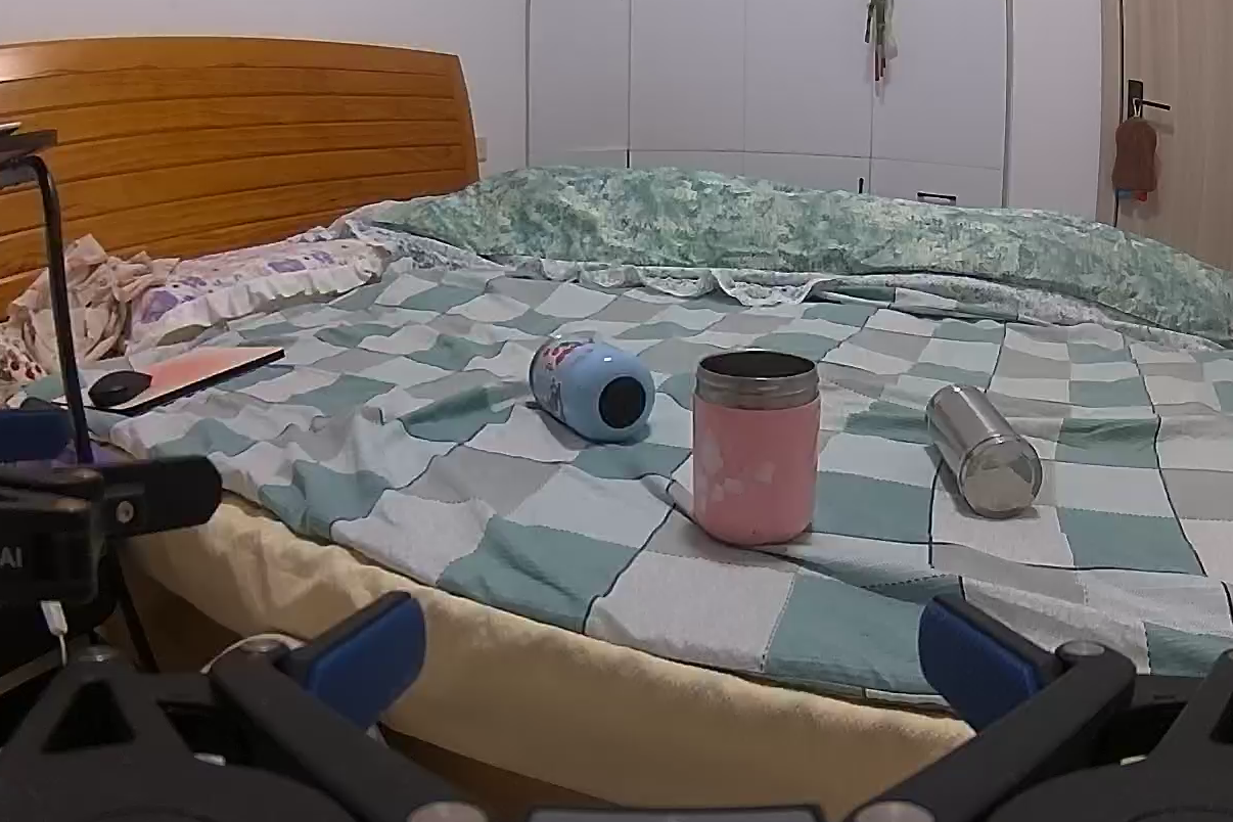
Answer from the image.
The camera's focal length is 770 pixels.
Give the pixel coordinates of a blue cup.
(594, 389)

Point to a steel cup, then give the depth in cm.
(983, 450), 51.7 centimetres

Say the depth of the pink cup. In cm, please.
About 46.1 centimetres

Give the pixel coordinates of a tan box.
The camera can't see the tan box from here.

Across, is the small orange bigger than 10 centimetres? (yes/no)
No small orange in view, so I can't say.

